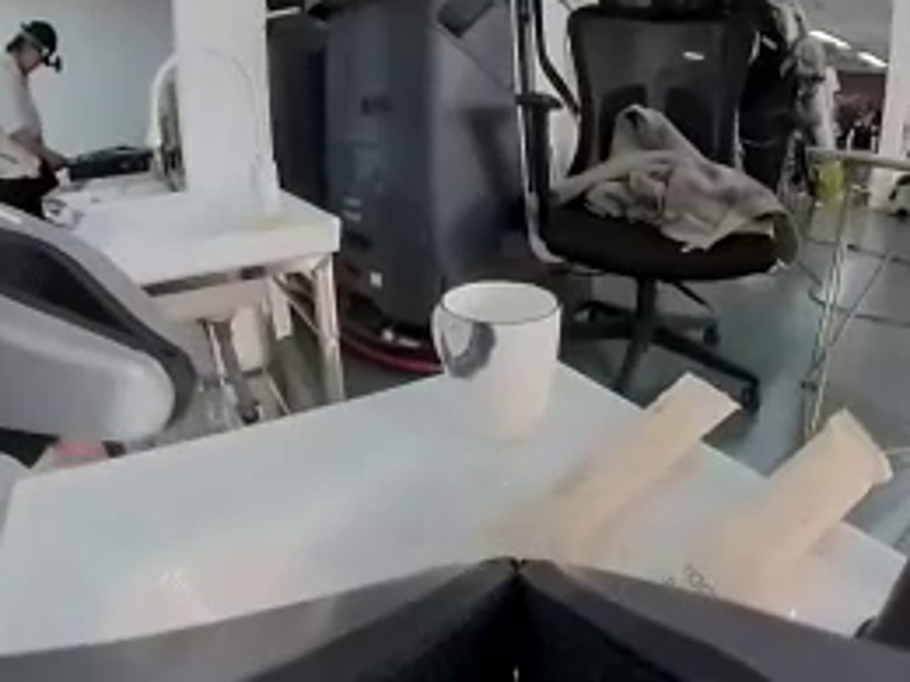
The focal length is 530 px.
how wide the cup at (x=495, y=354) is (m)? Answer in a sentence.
Side to side, the width of the cup at (x=495, y=354) is about 0.074 meters.
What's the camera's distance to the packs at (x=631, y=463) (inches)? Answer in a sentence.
The z-distance from the camera to the packs at (x=631, y=463) is 11.8 inches.
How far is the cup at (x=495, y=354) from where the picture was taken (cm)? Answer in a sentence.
From the viewpoint of this photo, the cup at (x=495, y=354) is 31.0 centimeters away.
